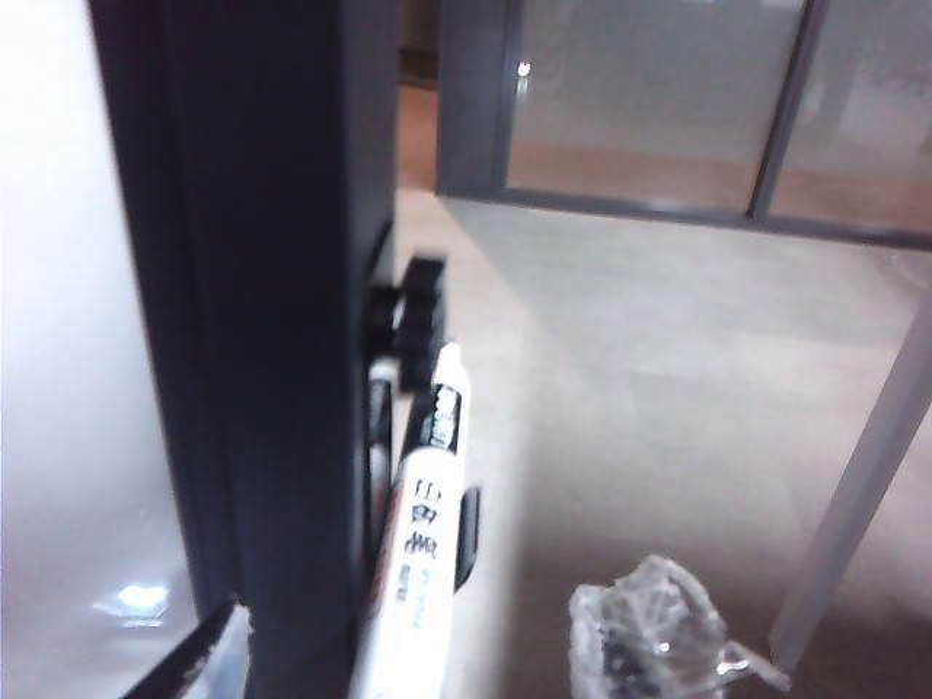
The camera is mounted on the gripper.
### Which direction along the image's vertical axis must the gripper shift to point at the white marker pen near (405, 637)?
down

